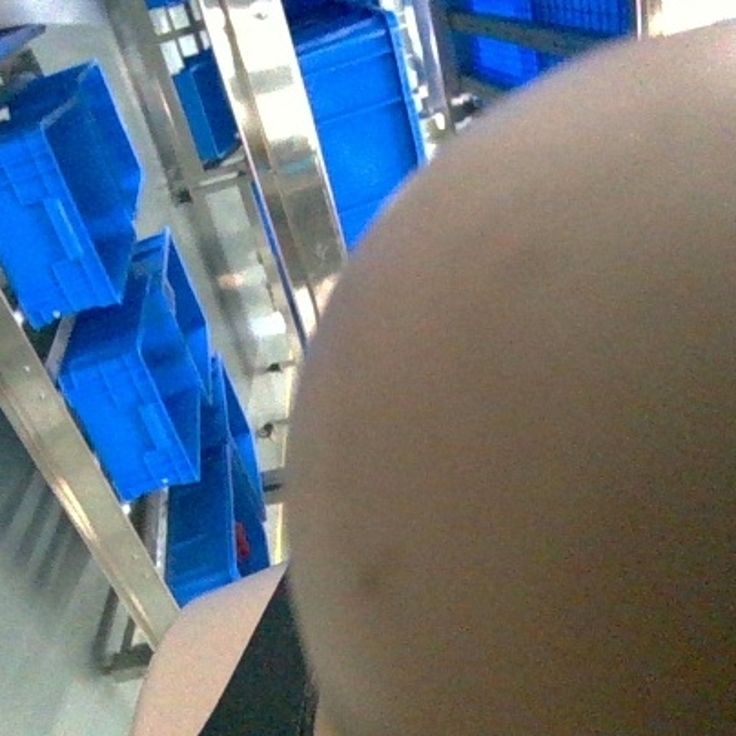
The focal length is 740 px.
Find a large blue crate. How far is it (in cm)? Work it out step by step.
Pixel: (348, 42)
Edge pixels: (317, 126), (412, 101)
Size in pixels = √((412 − 317)² + (126 − 101)²) = 98 px
True size ≈ 13.6 cm
Depth = focal length × true size / size in pixels = 740 × 13.6 / 98 = 102.7 cm
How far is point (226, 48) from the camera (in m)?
0.960
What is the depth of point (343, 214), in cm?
109.6
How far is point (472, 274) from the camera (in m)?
0.060
